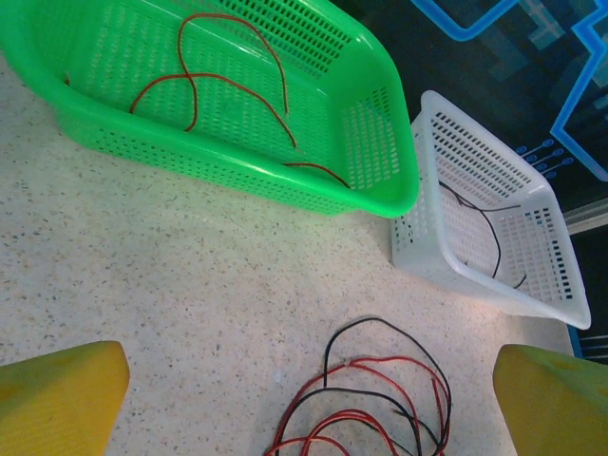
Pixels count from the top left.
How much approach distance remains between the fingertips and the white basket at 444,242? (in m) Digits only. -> 0.266
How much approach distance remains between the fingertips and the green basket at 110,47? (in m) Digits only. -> 0.319
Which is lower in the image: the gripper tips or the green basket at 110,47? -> the gripper tips
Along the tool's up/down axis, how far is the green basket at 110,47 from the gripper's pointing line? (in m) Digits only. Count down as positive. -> -0.068
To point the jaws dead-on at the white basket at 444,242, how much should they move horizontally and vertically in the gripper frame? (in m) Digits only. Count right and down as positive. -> [0.138, 0.113]
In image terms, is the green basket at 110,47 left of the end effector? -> yes
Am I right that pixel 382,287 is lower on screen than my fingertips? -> no
